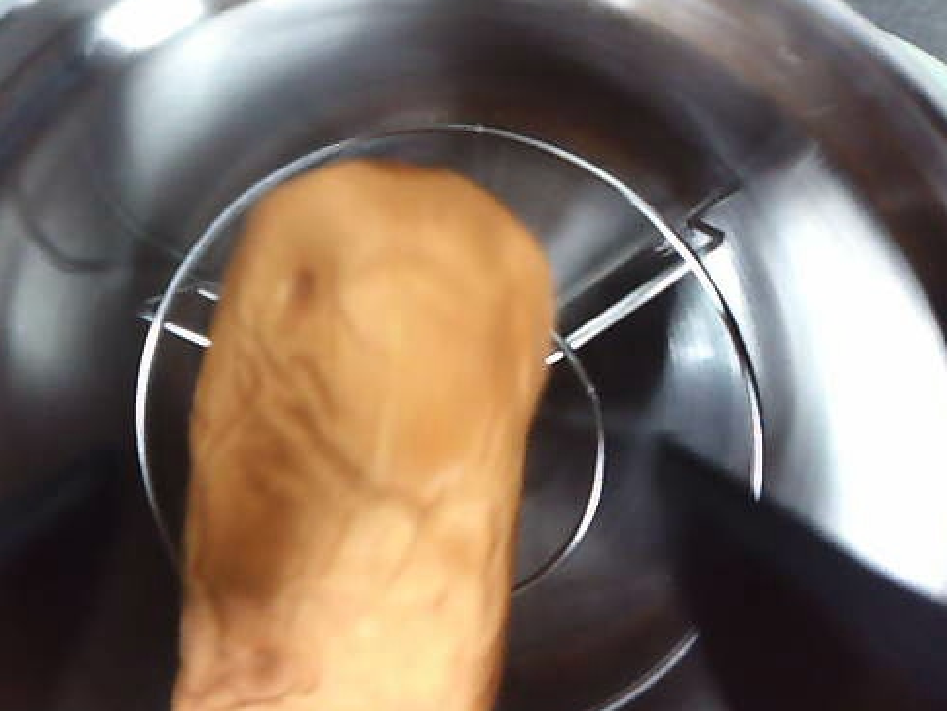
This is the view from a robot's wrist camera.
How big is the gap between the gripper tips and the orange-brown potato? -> 0.7 in
